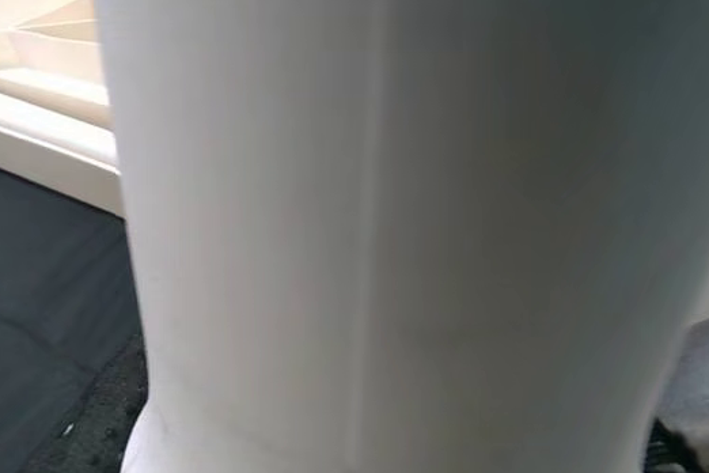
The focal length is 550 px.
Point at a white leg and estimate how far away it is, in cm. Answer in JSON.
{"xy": [423, 189], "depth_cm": 4.4}
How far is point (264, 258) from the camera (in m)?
0.051
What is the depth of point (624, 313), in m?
0.055
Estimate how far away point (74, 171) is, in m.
0.329
